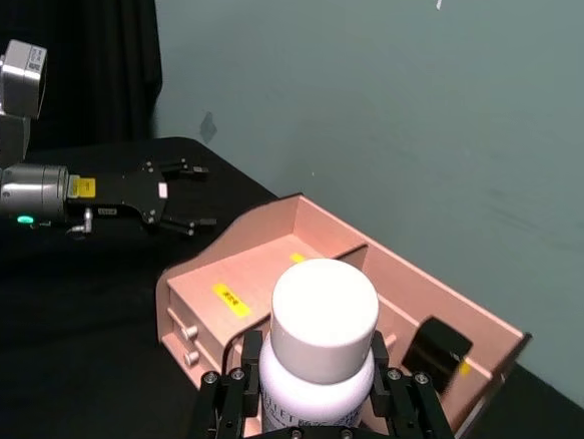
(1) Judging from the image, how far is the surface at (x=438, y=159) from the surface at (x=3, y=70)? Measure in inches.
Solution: 17.9 inches.
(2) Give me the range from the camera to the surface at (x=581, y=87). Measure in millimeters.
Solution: 376 millimeters.
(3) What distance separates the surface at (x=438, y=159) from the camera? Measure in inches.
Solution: 19.9 inches.
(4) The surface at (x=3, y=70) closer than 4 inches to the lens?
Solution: Nope.
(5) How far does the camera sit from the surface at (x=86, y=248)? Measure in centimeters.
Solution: 54.1 centimeters.
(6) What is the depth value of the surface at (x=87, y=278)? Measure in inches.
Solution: 19.3 inches.
